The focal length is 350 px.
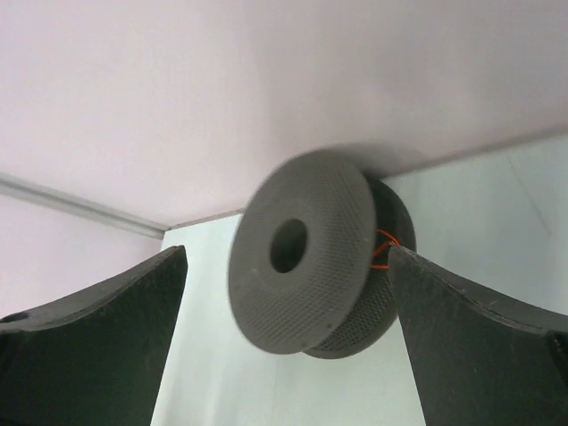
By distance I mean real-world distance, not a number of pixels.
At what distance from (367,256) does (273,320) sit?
0.372 ft

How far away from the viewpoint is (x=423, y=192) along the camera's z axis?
1.060 feet

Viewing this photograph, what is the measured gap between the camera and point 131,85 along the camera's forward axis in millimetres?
291

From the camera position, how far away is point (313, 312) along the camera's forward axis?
289 mm

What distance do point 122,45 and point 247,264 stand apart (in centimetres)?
23.3

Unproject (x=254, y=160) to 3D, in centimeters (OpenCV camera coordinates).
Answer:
(-3.1, -5.7, 37.7)

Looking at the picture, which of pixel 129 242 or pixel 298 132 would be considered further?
pixel 129 242

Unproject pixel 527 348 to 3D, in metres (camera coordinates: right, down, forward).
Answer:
(0.044, 0.025, 0.062)

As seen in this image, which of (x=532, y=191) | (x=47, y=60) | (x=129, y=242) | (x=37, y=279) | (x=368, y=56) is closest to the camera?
(x=368, y=56)

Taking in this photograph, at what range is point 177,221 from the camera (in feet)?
2.213

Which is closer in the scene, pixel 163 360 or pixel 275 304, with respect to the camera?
pixel 163 360

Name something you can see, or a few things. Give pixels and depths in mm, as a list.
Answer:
- spool (307, 262): 314 mm

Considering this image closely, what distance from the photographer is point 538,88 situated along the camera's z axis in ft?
0.734

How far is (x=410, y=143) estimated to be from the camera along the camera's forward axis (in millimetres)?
302

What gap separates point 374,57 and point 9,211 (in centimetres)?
69.9

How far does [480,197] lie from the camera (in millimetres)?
282

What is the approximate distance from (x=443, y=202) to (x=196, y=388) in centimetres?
40.7

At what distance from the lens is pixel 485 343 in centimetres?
7.6
